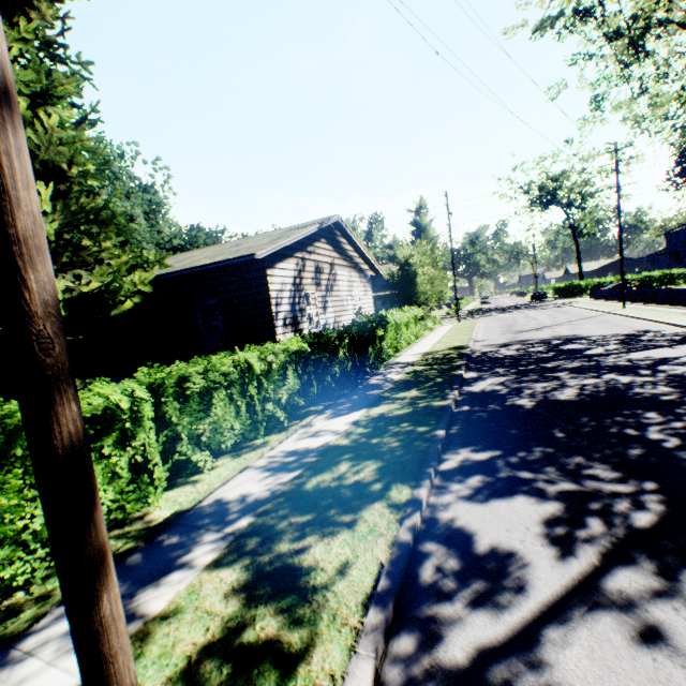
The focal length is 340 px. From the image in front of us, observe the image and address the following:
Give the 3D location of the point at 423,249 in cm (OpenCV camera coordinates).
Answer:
(650, -753, 2753)

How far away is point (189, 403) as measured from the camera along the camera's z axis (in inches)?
237

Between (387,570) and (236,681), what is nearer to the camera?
(236,681)

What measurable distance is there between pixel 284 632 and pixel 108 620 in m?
2.05

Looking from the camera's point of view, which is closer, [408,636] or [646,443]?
[408,636]

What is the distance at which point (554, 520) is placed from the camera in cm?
396

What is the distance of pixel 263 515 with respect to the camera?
463 cm

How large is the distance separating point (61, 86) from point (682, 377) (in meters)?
18.1

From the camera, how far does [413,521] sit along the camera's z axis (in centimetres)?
409

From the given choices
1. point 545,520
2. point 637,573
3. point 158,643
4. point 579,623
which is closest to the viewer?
point 579,623

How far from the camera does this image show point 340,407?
9266 millimetres

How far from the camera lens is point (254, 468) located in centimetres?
613

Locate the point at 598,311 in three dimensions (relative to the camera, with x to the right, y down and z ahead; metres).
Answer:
(19.98, -2.47, 26.81)

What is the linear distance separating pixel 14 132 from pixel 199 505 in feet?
16.8

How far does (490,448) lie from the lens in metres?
5.97

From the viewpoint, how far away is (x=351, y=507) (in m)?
4.54

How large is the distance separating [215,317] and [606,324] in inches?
916

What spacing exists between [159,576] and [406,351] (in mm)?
15661

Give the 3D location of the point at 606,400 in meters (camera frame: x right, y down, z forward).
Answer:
(5.77, 1.26, 7.52)

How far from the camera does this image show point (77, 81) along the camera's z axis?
961cm

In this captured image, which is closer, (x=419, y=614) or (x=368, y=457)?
(x=419, y=614)

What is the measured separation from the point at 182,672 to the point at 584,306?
1547 inches

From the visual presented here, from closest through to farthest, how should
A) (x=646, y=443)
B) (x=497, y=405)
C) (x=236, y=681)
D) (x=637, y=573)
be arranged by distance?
(x=236, y=681) < (x=637, y=573) < (x=646, y=443) < (x=497, y=405)
